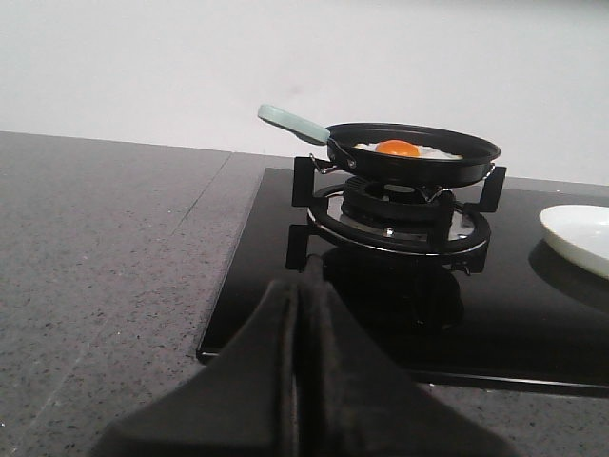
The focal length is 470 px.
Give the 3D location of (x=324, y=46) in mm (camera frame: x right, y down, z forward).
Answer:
(28, -231, 673)

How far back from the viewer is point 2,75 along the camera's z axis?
0.690 m

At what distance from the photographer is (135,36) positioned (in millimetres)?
669

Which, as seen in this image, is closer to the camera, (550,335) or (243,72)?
(550,335)

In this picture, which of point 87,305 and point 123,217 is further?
point 123,217

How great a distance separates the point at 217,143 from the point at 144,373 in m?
0.520

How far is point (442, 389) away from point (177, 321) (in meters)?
0.158

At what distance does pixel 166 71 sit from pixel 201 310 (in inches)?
19.20

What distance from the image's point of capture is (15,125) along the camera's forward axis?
71.6 centimetres

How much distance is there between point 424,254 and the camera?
0.393m

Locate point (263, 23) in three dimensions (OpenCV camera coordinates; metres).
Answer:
(-0.059, -0.259, 0.662)

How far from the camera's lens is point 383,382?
2.87 inches

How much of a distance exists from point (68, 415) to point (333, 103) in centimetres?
57.0

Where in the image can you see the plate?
(577, 237)

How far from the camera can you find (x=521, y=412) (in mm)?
238

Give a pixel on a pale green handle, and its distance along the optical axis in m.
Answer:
(291, 124), 0.357 m

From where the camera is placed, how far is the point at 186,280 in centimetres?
33.4

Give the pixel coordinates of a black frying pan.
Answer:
(414,157)

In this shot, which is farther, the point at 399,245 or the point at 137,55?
the point at 137,55

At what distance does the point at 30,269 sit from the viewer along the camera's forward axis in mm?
331
